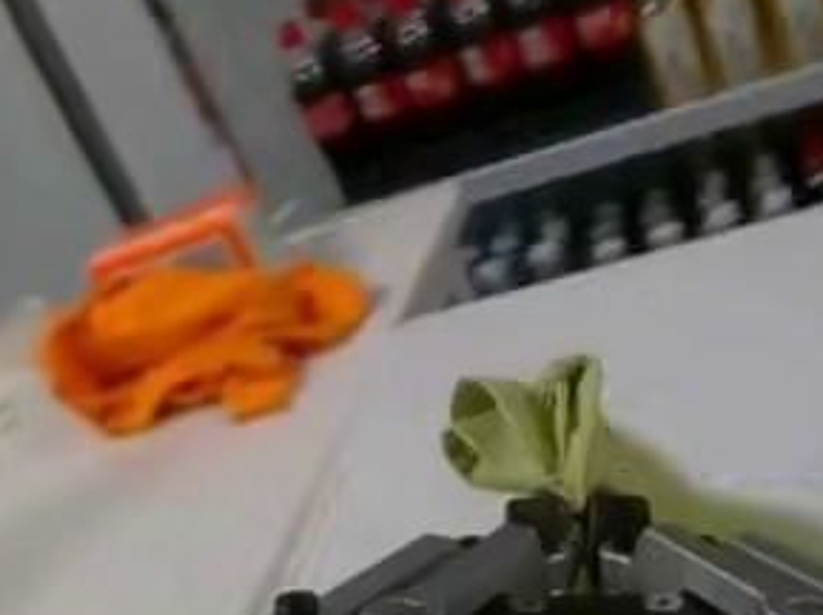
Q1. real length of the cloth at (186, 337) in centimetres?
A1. 23.7 cm

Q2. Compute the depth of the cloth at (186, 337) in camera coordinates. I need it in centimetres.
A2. 70.6 cm

